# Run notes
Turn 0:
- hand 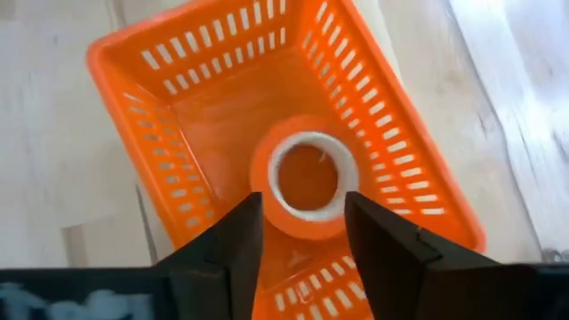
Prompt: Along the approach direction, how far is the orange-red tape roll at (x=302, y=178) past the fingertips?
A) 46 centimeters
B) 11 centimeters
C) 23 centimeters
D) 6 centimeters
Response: D

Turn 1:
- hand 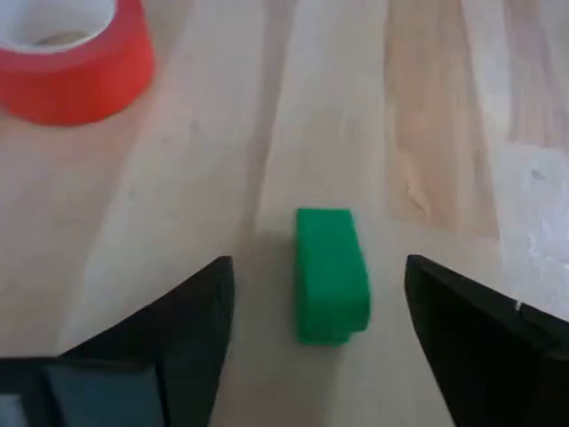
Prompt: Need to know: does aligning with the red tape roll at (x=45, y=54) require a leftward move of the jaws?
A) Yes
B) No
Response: A

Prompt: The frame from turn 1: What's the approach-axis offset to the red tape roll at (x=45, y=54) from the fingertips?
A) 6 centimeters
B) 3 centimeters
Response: B

